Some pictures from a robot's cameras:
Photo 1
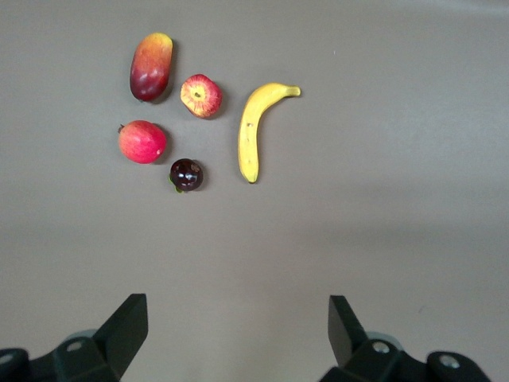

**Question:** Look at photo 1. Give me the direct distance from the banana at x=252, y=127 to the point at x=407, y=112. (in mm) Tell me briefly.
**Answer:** About 290 mm apart.

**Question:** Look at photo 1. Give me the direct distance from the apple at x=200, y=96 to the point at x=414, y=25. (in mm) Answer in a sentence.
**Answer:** They're about 402 mm apart.

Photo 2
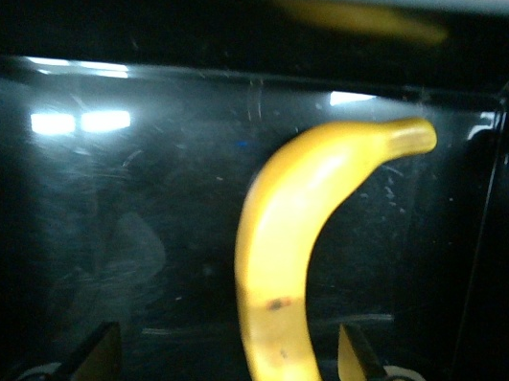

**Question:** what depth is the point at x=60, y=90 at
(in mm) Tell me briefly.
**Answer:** Close to 195 mm.

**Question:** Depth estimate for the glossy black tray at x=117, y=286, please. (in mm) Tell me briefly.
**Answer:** Somewhere near 213 mm.

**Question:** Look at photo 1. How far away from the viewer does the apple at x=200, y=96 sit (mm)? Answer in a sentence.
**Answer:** It's roughly 518 mm from the lens.

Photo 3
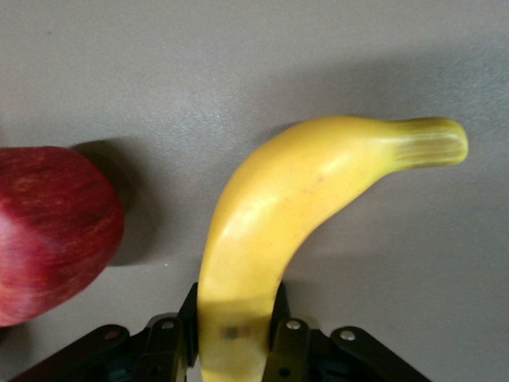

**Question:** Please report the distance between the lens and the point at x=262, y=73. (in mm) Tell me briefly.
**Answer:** Depth: 133 mm.

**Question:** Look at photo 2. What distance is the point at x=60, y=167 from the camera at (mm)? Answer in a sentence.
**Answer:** It's about 202 mm away.

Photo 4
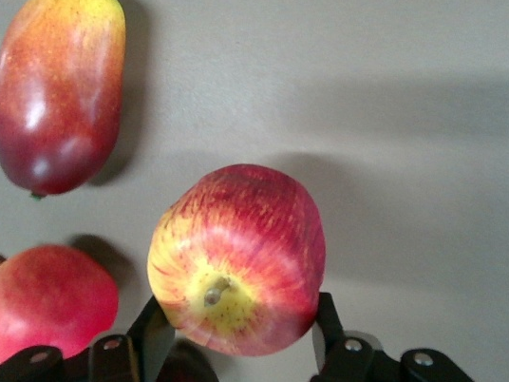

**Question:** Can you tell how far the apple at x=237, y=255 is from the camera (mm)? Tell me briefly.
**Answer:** 123 mm.

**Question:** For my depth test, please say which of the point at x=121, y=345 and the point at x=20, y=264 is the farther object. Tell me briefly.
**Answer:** Looks like the point at x=20, y=264.

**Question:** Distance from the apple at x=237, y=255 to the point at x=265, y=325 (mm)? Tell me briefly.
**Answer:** Just about 28 mm.

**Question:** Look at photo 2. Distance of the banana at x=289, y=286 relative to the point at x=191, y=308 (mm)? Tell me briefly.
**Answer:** approx 73 mm

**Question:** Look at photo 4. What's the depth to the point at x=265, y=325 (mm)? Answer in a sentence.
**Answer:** I'd estimate 130 mm.

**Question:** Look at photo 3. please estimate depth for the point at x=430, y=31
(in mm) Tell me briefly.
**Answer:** Depth: 118 mm.

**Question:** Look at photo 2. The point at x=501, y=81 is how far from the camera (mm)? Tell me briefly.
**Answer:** Around 180 mm.

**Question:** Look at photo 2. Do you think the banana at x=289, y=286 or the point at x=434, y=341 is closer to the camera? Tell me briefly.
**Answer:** The banana at x=289, y=286, it seems.

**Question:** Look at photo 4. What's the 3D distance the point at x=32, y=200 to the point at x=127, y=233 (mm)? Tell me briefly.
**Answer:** Just about 75 mm.

